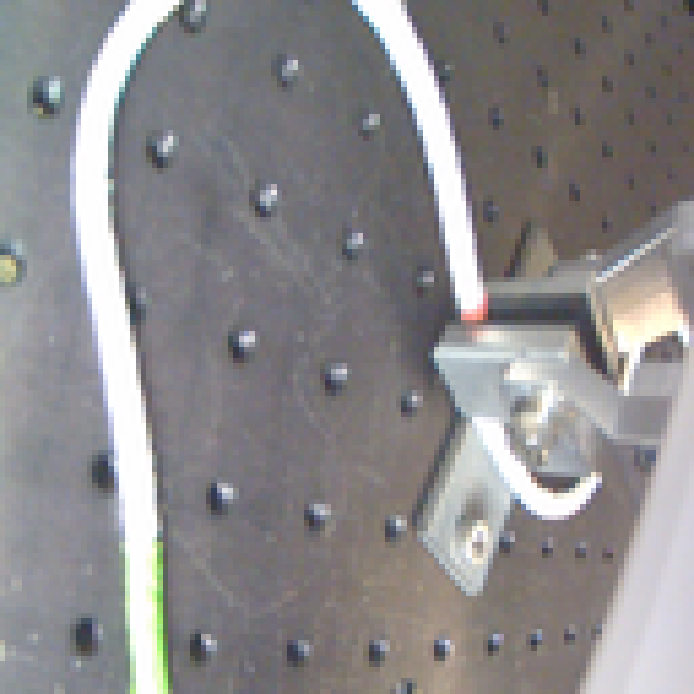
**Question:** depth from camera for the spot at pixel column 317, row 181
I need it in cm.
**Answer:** Roughly 12.8 centimeters from the viewpoint.

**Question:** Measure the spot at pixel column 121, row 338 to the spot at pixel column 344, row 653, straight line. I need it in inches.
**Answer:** The distance is about 3.0 inches.

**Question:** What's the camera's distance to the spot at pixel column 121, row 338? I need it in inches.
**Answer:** About 3.9 inches.

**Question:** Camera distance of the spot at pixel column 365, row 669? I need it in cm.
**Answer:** Looks like 13.3 centimeters.

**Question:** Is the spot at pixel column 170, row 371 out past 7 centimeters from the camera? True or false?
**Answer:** True.

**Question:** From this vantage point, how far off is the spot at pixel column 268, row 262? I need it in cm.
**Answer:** Somewhere near 12.0 centimeters.

